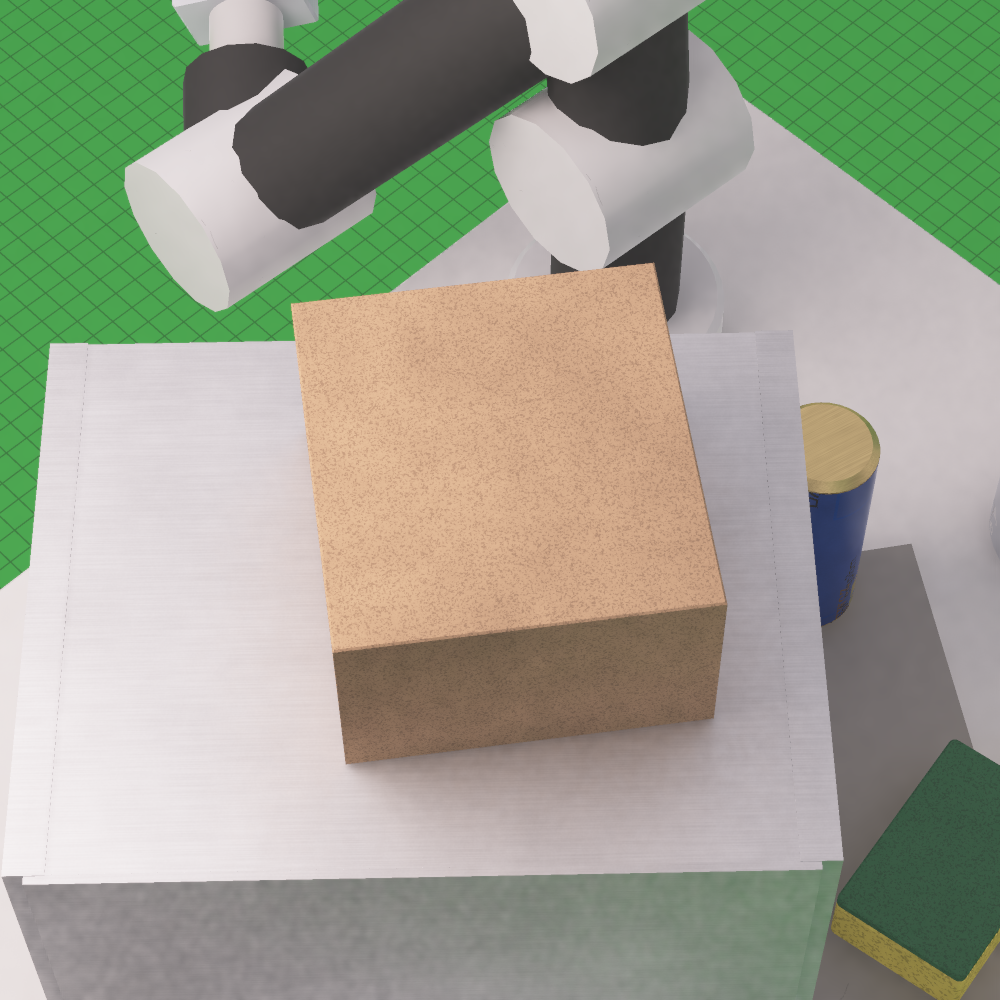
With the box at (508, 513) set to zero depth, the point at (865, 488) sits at 0.265m.
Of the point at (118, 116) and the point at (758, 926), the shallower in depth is the point at (758, 926).
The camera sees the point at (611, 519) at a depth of 1.031m.
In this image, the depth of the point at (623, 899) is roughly 1.068m.
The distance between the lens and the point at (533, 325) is 1.082m.
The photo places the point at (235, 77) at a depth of 1.435m.
